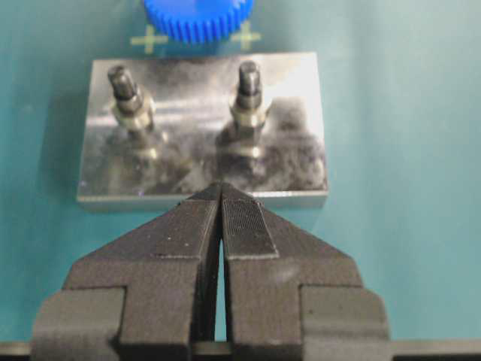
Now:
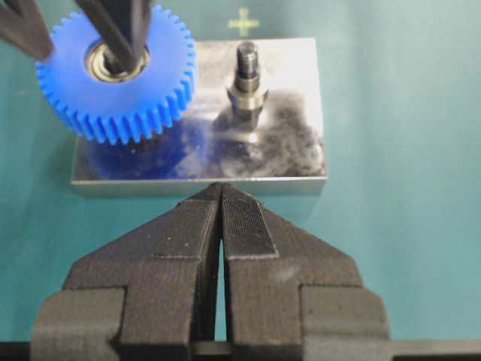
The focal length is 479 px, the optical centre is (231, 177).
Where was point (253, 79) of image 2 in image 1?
[255, 97]
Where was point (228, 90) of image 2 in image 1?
[231, 107]
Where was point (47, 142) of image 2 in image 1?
[53, 157]
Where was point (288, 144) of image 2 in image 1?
[290, 158]
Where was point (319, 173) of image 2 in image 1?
[321, 188]
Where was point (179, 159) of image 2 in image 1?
[184, 174]
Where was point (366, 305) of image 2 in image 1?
on the gripper
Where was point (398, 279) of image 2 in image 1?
[400, 291]
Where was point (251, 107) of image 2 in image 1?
[253, 123]
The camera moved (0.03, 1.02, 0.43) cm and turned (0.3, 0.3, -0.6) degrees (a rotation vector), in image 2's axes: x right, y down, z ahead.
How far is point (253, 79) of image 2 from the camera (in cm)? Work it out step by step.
In image 1: (255, 97)
Lens distortion: small
Corrected for the turn = (255, 97) rotated by (-0.3, -0.3, 0.6) degrees = (253, 100)
Disparity in y = 100 - 79 = 21 px
Pixels from centre = 100 - 177 = -77 px
Depth = (focal length * move down - pixels from centre * move ahead) / disparity = (479 * 1.02 - (-77) * 0.43) / 21 = (488.58 - (-33.11)) / 21 = 521.69 / 21 = 24.8 cm
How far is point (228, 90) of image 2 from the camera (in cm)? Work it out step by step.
In image 1: (231, 107)
Lens distortion: small
Corrected for the turn = (231, 107) rotated by (-0.3, -0.3, 0.6) degrees = (229, 110)
Disparity in y = 110 - 90 = 20 px
Pixels from centre = 110 - 177 = -67 px
Depth = (focal length * move down - pixels from centre * move ahead) / disparity = (479 * 1.02 - (-67) * 0.43) / 20 = (488.58 - (-28.81)) / 20 = 517.39 / 20 = 25.9 cm
